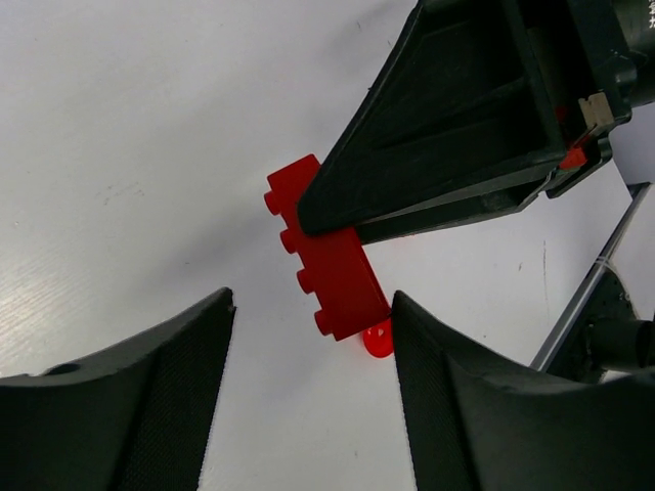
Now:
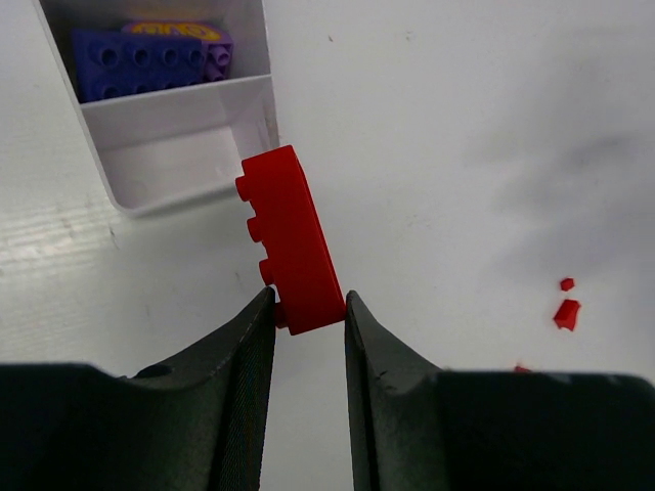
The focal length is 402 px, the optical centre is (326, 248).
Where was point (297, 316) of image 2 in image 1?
moved
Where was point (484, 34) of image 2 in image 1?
out of view
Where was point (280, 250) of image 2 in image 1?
moved
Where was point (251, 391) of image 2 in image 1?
on the gripper
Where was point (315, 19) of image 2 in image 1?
out of view
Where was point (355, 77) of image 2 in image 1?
out of view
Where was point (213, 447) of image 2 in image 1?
on the gripper
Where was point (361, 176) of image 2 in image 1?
out of view
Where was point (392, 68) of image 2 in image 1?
out of view
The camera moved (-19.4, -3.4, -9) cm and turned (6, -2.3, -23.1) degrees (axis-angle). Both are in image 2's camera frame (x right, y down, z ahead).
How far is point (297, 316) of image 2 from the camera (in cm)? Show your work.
Same point in image 1: it moved, so can't triangulate
Estimated depth ≈ 13.6 cm
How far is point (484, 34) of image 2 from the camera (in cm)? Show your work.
Same point in image 1: out of view, so can't triangulate
Estimated depth ≈ 40.5 cm
